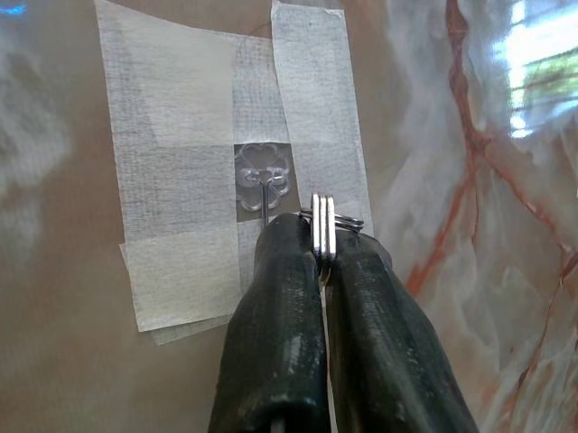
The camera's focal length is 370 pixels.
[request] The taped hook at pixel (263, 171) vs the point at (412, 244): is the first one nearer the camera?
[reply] yes
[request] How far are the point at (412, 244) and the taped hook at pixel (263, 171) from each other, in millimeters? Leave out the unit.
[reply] 87
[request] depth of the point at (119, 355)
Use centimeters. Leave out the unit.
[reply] 10.8
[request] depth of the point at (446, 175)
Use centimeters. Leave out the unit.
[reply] 18.2
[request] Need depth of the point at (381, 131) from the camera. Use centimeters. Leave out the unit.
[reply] 15.5
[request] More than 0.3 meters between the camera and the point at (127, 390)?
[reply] no
